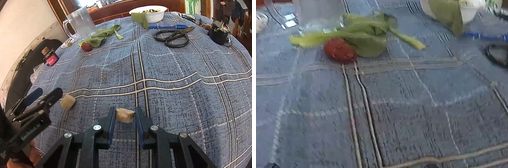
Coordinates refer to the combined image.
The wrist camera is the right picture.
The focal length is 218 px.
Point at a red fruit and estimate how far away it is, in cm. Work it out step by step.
Pixel: (339, 49)
Endpoints: (333, 60), (347, 42)
Span in the image = sqrt((347 - 333)**2 + (60 - 42)**2) = 23 px
Real span ~ 2.9 cm
Depth = focal length * real span / span in the image = 218 * 2.9 / 23 = 27.5 cm
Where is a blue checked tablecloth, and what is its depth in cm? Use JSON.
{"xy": [318, 122], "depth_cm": 19.7}
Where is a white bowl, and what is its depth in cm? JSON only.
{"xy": [472, 12], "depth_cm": 33.3}
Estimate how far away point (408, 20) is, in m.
0.373
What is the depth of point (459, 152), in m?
0.162
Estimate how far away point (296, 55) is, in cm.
29.4
